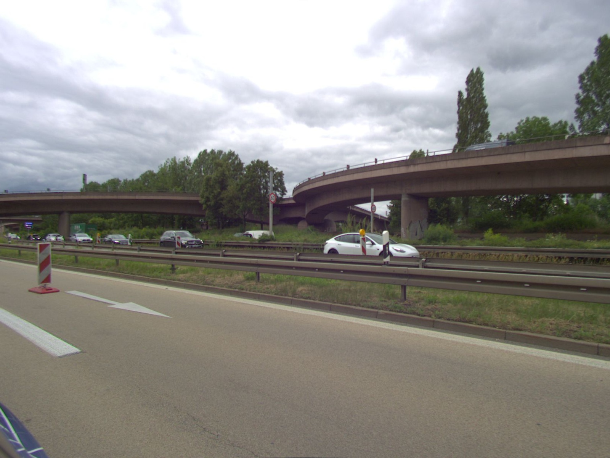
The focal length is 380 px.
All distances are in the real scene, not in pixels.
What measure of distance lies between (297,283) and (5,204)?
80622 mm

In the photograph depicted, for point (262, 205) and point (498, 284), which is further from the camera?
point (262, 205)

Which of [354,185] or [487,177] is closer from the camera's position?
[487,177]

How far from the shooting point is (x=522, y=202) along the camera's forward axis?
45.4 metres

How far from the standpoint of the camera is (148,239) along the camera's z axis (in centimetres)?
4260

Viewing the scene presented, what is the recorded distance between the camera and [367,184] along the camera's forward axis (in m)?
42.6

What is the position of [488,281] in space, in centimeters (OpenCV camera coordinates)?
(281, 78, 580)

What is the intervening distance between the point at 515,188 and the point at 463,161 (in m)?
4.41

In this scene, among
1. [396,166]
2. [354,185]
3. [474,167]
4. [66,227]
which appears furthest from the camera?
[66,227]

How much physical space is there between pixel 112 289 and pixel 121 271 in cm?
369

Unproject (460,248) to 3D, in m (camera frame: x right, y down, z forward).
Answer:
(6.95, 0.83, 16.95)

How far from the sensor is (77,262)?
57.0 ft

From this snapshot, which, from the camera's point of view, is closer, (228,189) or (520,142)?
(520,142)

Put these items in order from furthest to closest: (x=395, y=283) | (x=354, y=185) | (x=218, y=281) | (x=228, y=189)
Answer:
(x=228, y=189) → (x=354, y=185) → (x=218, y=281) → (x=395, y=283)

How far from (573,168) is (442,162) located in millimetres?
9001

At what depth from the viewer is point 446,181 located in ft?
111

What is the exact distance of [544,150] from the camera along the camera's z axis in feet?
83.7

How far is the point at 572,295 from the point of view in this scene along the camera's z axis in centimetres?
506

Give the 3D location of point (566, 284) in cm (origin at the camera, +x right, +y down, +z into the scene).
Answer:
(355, 74, 515)

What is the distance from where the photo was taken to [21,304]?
26.9 ft

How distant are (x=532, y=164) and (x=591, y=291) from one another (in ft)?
85.8

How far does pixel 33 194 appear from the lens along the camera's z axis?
66451mm

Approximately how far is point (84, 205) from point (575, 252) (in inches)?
3003
